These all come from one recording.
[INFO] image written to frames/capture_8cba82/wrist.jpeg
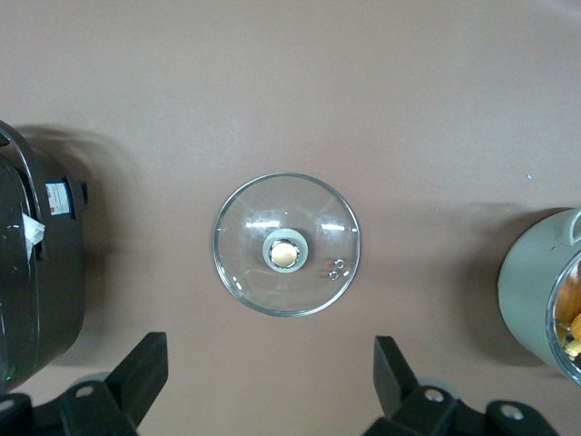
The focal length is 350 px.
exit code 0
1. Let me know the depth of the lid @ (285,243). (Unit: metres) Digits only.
0.522
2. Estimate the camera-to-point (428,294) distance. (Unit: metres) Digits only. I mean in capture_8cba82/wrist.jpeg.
0.579
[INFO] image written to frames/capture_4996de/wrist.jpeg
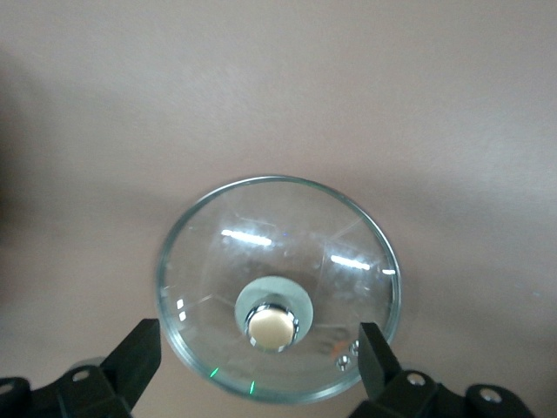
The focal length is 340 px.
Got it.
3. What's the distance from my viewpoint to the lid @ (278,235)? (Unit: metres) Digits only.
0.319
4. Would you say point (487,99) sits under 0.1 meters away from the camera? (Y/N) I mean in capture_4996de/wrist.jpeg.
N
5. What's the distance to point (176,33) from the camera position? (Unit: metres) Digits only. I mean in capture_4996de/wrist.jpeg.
0.288
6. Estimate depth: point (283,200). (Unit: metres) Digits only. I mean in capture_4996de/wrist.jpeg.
0.312
